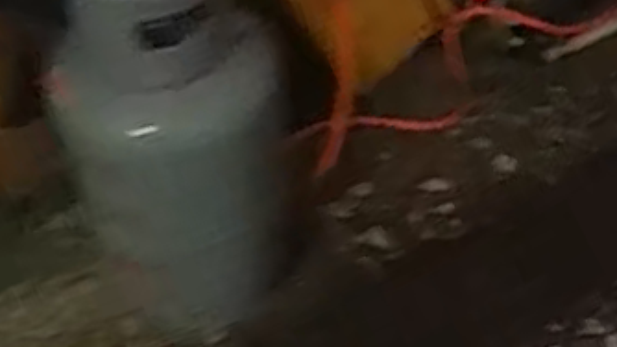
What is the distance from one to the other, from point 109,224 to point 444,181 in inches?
22.09

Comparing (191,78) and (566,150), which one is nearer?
(191,78)

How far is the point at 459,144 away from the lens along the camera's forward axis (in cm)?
180.7

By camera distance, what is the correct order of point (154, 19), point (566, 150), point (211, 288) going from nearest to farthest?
point (154, 19), point (211, 288), point (566, 150)

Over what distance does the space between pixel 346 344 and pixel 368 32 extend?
1.986 ft

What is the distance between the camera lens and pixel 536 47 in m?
1.905

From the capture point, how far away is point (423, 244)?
1.727 m

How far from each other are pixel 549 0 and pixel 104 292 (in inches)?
39.16

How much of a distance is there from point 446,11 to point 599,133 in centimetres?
36.9

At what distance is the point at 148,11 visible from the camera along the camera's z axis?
3.897 feet

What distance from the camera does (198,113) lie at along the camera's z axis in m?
1.275

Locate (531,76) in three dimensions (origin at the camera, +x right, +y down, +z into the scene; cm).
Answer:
(40.5, -17.8, 186.4)

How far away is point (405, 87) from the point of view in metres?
1.810

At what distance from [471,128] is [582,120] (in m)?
0.211

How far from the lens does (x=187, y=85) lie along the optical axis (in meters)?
1.240

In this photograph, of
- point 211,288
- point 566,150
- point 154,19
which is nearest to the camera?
point 154,19

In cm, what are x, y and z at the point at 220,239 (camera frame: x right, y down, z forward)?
(-13.3, 10.2, 161.5)

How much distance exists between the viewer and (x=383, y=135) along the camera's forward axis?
1773 mm

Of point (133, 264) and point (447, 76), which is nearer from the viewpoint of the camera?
point (133, 264)

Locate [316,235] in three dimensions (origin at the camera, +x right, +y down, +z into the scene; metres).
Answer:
(0.014, 0.101, 1.695)

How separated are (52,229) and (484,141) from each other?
73.7 cm

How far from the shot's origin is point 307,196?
1.685 meters

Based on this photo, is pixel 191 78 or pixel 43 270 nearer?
pixel 191 78
